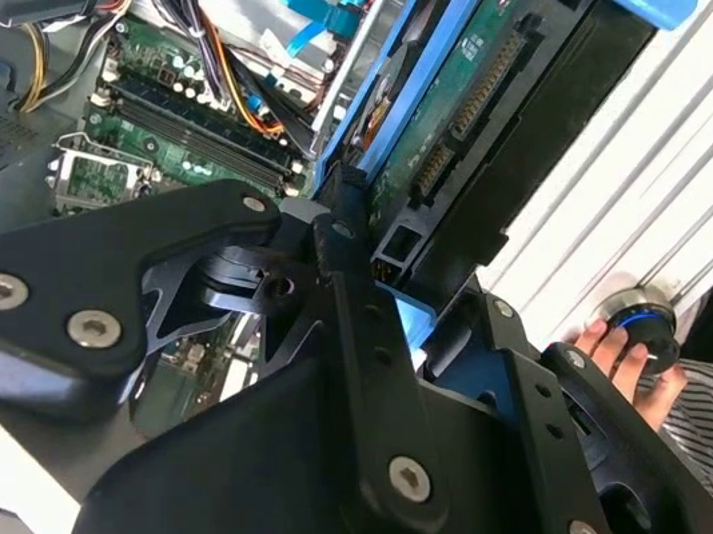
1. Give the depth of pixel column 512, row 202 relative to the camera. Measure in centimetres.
11.5cm.
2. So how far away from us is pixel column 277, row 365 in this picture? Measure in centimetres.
10.7cm.
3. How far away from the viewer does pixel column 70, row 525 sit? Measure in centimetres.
6.2cm.
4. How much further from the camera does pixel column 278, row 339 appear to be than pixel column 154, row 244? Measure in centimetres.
2.2cm.
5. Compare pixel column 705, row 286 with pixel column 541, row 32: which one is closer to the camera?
Pixel column 541, row 32.
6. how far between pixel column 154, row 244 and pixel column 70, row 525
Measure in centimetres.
4.3cm.
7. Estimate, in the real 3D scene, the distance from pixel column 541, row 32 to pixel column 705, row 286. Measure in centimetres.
47.4cm.
